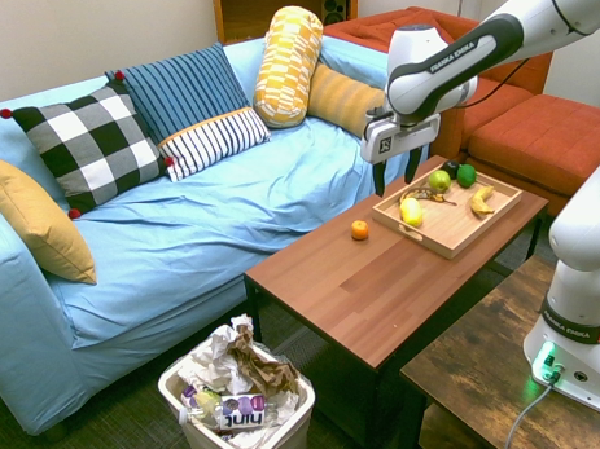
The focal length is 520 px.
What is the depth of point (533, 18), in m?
0.723
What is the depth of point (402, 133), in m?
1.049
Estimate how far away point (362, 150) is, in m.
1.025
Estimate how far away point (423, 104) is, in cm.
84.9
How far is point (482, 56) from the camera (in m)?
0.762
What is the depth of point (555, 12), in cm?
70.6
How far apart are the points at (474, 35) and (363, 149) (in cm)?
33.4
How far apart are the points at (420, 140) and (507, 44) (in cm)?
37.5
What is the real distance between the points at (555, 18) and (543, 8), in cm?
2.2
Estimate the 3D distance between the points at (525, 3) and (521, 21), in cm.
2.5
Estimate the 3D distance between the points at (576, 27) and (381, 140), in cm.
40.3
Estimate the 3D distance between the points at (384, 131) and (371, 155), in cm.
5.4
